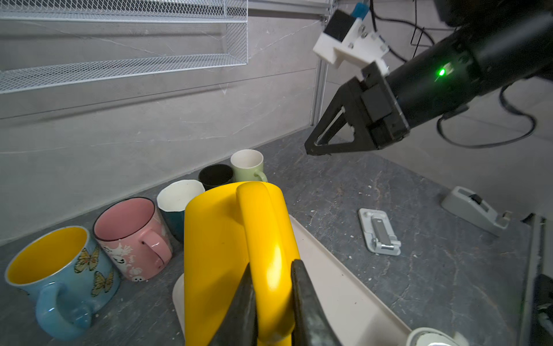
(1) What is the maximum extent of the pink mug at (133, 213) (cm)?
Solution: 13.8 centimeters
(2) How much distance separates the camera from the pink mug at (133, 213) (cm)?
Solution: 35.4 centimeters
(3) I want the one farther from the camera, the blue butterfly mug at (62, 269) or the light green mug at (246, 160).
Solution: the light green mug
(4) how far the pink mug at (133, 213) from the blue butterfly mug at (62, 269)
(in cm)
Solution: 11.2 centimeters
